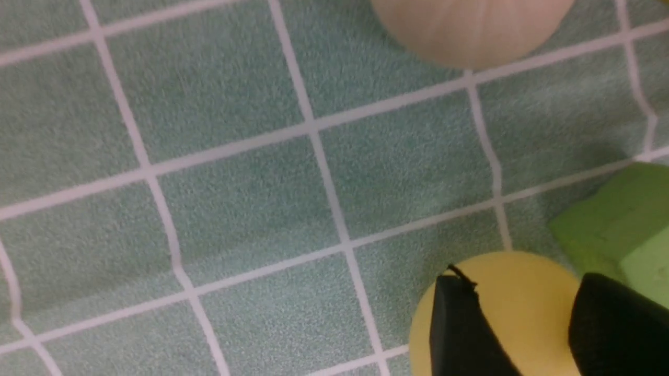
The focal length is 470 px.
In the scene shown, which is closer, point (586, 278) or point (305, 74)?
point (586, 278)

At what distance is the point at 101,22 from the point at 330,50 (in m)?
0.062

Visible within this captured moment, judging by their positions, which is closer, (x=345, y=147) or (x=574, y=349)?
(x=574, y=349)

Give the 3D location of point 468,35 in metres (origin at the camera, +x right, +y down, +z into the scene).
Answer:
(0.031, -0.038, 0.113)

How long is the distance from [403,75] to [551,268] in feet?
0.218

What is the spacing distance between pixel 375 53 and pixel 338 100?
0.055 feet

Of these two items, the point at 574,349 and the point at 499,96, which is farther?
the point at 499,96

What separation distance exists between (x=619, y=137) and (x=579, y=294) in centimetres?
6.1

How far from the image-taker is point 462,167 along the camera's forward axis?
14.2 cm

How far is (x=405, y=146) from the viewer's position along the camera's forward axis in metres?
0.140

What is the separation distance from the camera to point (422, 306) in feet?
0.467

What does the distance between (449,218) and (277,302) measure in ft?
0.193

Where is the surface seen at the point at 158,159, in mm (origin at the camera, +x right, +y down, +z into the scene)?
(-51, -10, 135)

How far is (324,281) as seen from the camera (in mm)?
145

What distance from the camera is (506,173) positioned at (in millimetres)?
143

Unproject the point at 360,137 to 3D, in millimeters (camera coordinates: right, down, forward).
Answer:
(7, -17, 138)

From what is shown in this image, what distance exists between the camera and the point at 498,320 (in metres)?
0.115

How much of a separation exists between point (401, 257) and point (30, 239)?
0.109 metres

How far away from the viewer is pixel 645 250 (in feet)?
0.370

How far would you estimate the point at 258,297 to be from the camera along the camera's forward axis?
0.145 m

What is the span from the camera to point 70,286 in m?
0.140
